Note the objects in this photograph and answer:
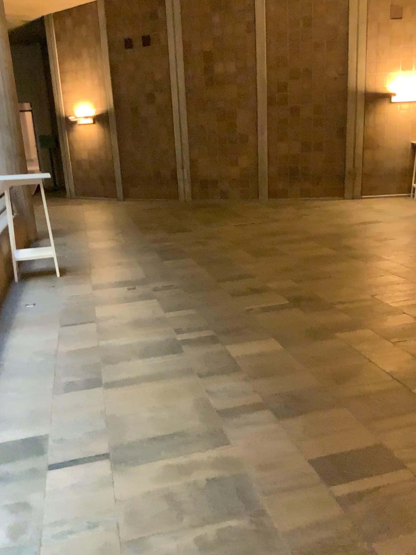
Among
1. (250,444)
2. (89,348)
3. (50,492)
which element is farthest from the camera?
(89,348)

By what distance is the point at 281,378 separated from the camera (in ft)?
10.3

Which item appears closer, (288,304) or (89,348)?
(89,348)

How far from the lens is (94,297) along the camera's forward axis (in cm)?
486

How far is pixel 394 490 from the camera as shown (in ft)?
6.93

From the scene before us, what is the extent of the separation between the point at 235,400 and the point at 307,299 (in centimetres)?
186

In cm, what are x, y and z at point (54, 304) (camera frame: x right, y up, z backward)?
(-148, -26, -473)

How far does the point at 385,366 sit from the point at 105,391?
1.82 metres

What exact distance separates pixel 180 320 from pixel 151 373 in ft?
3.14

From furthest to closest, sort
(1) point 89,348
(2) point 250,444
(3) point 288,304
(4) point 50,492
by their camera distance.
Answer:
(3) point 288,304
(1) point 89,348
(2) point 250,444
(4) point 50,492

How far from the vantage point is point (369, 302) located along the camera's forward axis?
4358mm

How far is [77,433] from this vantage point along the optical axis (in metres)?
2.64

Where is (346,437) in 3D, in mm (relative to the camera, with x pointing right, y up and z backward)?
(704, -814, -2490)

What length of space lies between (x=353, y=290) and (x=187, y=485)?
117 inches

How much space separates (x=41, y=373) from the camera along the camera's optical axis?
3356 mm

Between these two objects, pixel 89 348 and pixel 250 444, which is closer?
pixel 250 444

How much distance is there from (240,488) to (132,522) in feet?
1.59

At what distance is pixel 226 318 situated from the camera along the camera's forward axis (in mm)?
4183

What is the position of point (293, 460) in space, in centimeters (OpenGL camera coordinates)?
(41, -87, -233)

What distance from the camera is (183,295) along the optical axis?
4.80 metres

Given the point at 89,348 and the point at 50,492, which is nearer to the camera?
the point at 50,492

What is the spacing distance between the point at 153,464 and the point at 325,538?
0.86 metres

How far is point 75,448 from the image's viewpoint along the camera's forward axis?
251 centimetres
